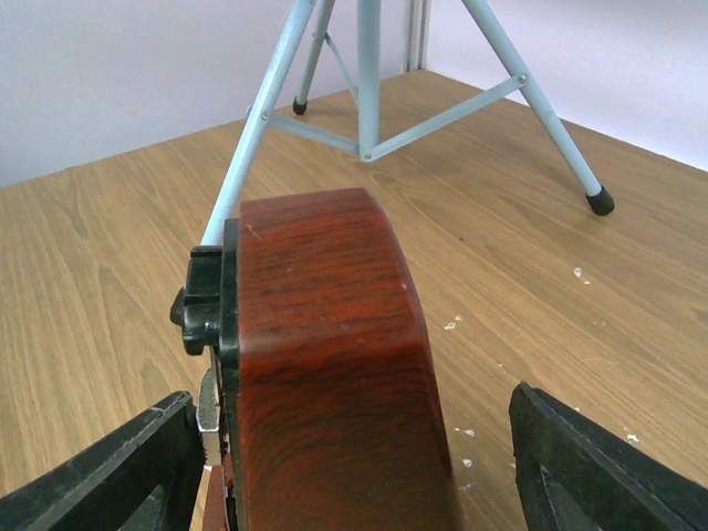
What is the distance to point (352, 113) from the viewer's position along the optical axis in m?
0.599

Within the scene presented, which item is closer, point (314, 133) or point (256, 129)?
point (256, 129)

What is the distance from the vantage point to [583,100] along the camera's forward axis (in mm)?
572

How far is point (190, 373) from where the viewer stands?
283 millimetres

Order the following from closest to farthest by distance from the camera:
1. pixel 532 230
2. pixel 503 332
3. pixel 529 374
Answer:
pixel 529 374
pixel 503 332
pixel 532 230

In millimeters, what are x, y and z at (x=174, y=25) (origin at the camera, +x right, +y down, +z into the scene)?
(-223, -296, 525)

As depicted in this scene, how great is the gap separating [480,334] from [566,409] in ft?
0.755

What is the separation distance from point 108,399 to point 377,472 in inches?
10.29

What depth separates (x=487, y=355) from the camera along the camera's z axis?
0.950 feet

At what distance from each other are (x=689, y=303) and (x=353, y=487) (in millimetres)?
357

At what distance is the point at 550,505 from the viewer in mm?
80

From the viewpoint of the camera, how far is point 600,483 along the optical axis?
63 millimetres

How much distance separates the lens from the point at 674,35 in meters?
0.468

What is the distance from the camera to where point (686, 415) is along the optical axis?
0.255 metres

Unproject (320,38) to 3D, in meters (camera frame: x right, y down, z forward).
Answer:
(-0.037, -0.241, 0.453)

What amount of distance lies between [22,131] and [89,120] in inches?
2.74

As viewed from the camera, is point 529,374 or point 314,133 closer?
point 529,374

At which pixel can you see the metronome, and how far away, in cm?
(332, 353), 6.2 cm
